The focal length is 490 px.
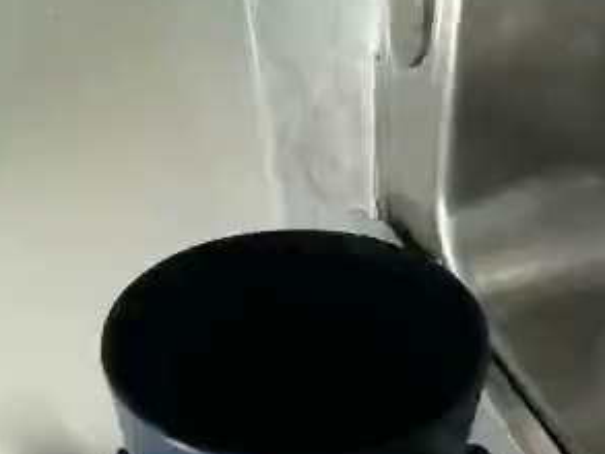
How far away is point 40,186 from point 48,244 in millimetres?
56

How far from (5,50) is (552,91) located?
1.220 feet

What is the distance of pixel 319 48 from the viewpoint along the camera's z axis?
41.1 cm

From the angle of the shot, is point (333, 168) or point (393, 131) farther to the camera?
point (333, 168)

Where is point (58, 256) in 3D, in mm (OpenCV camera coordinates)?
(-230, 29, 464)

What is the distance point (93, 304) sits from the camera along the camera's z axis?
1.626 feet

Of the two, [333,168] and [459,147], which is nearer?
[459,147]

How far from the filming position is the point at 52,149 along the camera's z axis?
42.2cm

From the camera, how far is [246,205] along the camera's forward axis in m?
0.486

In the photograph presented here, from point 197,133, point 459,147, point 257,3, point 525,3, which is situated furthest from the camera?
point 197,133

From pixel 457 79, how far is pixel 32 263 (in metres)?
0.391

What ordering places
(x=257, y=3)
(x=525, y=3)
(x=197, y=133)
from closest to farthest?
(x=525, y=3)
(x=257, y=3)
(x=197, y=133)

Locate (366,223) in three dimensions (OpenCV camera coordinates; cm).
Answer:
(5.7, 0.0, 45.7)

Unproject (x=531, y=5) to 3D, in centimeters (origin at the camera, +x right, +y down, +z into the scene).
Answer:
(12.2, -11.4, 29.6)

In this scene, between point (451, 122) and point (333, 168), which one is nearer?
point (451, 122)

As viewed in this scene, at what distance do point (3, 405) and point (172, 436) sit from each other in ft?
1.893

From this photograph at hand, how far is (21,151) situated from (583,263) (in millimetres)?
431

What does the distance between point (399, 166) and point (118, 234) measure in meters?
0.261

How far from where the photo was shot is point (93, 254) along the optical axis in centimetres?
47.2

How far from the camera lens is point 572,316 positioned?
31.0 cm

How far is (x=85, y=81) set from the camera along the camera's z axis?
40.7 centimetres

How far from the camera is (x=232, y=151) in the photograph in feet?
1.509

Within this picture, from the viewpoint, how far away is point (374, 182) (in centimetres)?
45.9
